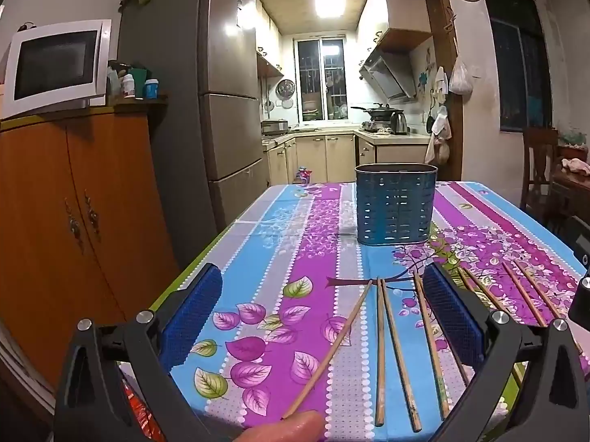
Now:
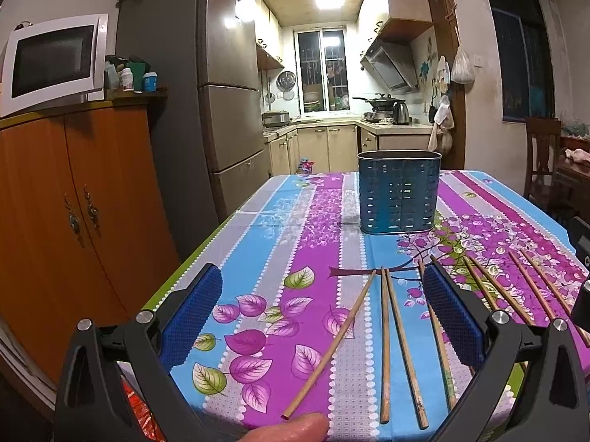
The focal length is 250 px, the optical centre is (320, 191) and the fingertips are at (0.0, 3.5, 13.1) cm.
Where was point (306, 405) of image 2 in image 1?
[304, 408]
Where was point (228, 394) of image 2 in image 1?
[229, 397]
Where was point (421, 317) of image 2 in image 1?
[415, 326]
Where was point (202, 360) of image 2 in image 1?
[204, 365]
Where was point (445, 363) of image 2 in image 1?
[437, 370]
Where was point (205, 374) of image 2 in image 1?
[207, 379]
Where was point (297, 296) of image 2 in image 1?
[296, 304]
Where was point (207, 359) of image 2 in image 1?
[208, 364]
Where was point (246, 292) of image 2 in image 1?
[246, 300]
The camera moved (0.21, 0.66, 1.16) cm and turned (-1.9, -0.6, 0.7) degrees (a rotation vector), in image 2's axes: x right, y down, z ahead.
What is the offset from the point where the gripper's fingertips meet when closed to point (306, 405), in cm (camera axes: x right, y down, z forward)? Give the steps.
Same point in image 1: (304, 408)
Lens distortion: too large to triangulate
Depth ≈ 16.3 cm
Right of the camera ≈ -1.3 cm
Down from the camera ≈ 19.3 cm
From the fingertips = (right, down, depth) - fingertips = (-1.3, 19.3, 16.3) - (0.0, 3.5, 13.1) = (-1.3, 15.8, 3.2) cm
If I closed now, would that point be between the fingertips? no
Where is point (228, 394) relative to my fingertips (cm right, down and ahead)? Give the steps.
Same point in image 1: (229, 397)
Lens distortion: too large to triangulate
Depth ≈ 16.9 cm
Right of the camera ≈ -8.9 cm
Down from the camera ≈ 19.5 cm
From the fingertips = (right, down, depth) - fingertips = (-8.9, 19.5, 16.9) - (0.0, 3.5, 13.1) = (-8.9, 16.0, 3.8) cm
If I closed now, would that point be between the fingertips? no
